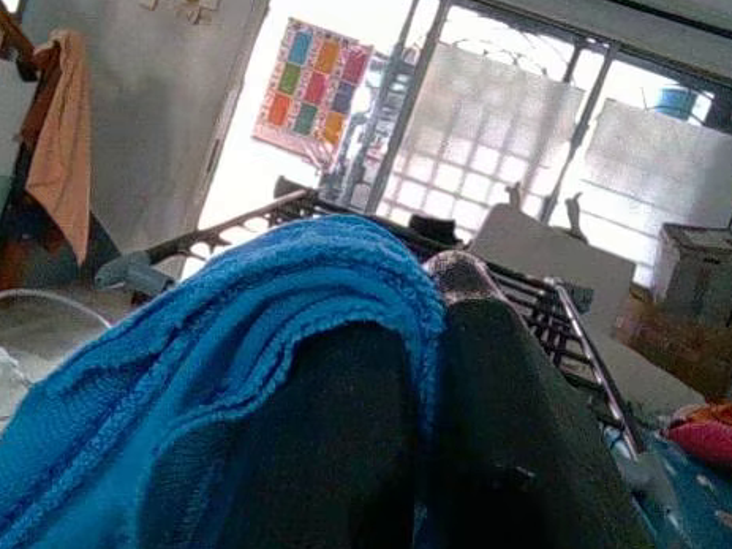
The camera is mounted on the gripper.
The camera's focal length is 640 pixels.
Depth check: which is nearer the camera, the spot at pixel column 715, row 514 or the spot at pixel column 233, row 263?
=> spot at pixel column 233, row 263
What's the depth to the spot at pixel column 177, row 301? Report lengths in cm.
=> 8.0
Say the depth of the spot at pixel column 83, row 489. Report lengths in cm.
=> 8.0
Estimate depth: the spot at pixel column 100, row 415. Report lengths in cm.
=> 8.2
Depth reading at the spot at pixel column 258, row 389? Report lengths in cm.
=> 7.3
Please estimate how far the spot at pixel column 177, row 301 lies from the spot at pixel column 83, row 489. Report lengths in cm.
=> 2.7
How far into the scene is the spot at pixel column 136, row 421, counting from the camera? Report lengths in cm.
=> 8.0
